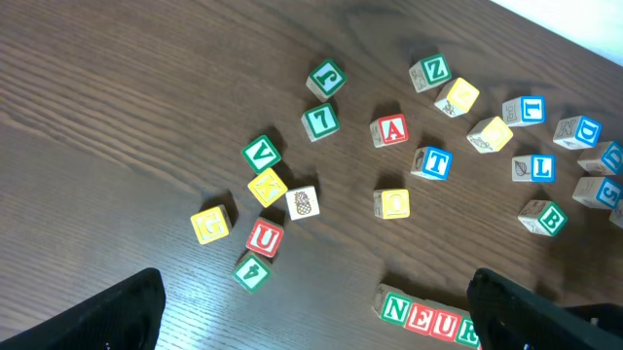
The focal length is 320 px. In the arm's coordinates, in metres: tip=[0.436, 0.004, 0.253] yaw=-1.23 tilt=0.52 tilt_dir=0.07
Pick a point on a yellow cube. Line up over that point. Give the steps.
Yellow cube: pixel (210, 222)
Going straight down, the gripper lands at: (276, 216)
Gap right in the picture ≈ -0.066 m
Gap up in the picture ≈ -0.003 m
Picture right, in the arm's axes = (cos(yaw), sin(yaw)) = (cos(-1.23), sin(-1.23)) = (0.334, -0.942)
Picture up, in the arm's axes = (-sin(yaw), cos(yaw)) = (0.942, 0.334)
Move = gap right · picture right + gap up · picture up = -0.066 · (0.334, -0.942) + (-0.003) · (0.942, 0.334) = (-0.025, 0.061) m
Goal = tip + move = (0.436, 0.004) + (-0.025, 0.061) = (0.411, 0.065) m
Distance to move = √((-0.025)² + 0.061²) = 0.066 m
Lined up already (within 0.02 m)? 0.066 ≥ 0.02, so no
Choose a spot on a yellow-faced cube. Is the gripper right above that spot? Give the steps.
Yellow-faced cube: pixel (267, 186)
Going straight down, the gripper lands at: (276, 216)
Gap right in the picture ≈ -0.012 m
Gap up in the picture ≈ 0.033 m
Picture right, in the arm's axes = (cos(yaw), sin(yaw)) = (cos(-1.23), sin(-1.23)) = (0.334, -0.942)
Picture up, in the arm's axes = (-sin(yaw), cos(yaw)) = (0.942, 0.334)
Move = gap right · picture right + gap up · picture up = -0.012 · (0.334, -0.942) + 0.033 · (0.942, 0.334) = (0.027, 0.022) m
Goal = tip + move = (0.436, 0.004) + (0.027, 0.022) = (0.463, 0.026) m
Distance to move = √(0.027² + 0.022²) = 0.035 m
Lined up (within 0.02 m)? 0.035 ≥ 0.02, so no
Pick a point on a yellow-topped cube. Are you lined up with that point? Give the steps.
Yellow-topped cube: pixel (459, 93)
Going straight down, the gripper lands at: (276, 216)
Gap right in the picture ≈ 0.198 m
Gap up in the picture ≈ 0.139 m
Picture right, in the arm's axes = (cos(yaw), sin(yaw)) = (cos(-1.23), sin(-1.23)) = (0.334, -0.942)
Picture up, in the arm's axes = (-sin(yaw), cos(yaw)) = (0.942, 0.334)
Move = gap right · picture right + gap up · picture up = 0.198 · (0.334, -0.942) + 0.139 · (0.942, 0.334) = (0.197, -0.140) m
Goal = tip + move = (0.436, 0.004) + (0.197, -0.140) = (0.633, -0.136) m
Distance to move = √(0.197² + (-0.140)²) = 0.242 m
Lined up (within 0.02 m)? 0.242 ≥ 0.02, so no
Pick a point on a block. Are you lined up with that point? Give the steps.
Block: pixel (578, 129)
Going straight down, the gripper lands at: (276, 216)
Gap right in the picture ≈ 0.348 m
Gap up in the picture ≈ 0.105 m
Picture right, in the arm's axes = (cos(yaw), sin(yaw)) = (cos(-1.23), sin(-1.23)) = (0.334, -0.942)
Picture up, in the arm's axes = (-sin(yaw), cos(yaw)) = (0.942, 0.334)
Move = gap right · picture right + gap up · picture up = 0.348 · (0.334, -0.942) + 0.105 · (0.942, 0.334) = (0.215, -0.293) m
Goal = tip + move = (0.436, 0.004) + (0.215, -0.293) = (0.651, -0.289) m
Distance to move = √(0.215² + (-0.293)²) = 0.363 m
Lined up (within 0.02 m)? 0.363 ≥ 0.02, so no
